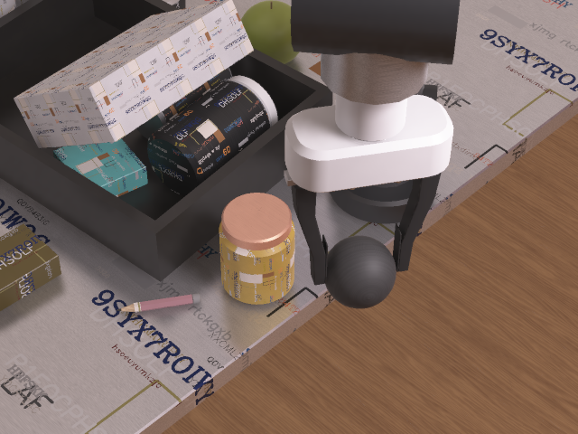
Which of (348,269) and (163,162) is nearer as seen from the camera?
(348,269)

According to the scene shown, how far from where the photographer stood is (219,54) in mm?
1501

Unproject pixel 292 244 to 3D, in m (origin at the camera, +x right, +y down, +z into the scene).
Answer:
(0.003, 0.029, 1.394)

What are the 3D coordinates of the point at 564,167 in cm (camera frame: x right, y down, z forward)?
(53.0, -9.5, 259.0)

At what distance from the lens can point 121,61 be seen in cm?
143.9

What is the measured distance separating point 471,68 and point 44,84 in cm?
54.8

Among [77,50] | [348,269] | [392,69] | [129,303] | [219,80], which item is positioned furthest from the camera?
[77,50]

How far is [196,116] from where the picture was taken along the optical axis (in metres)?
1.51

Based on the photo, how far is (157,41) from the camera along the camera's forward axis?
4.800 feet

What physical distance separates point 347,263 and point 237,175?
1.576ft

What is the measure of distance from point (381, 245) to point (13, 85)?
789 mm

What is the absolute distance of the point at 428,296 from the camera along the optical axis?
2.36m

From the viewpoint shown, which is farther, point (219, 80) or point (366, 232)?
point (219, 80)

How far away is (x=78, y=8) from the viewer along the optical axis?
1.74m

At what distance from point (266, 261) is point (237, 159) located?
0.15 m

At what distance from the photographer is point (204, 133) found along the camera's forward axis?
4.900ft

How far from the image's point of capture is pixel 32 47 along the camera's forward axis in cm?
170.7
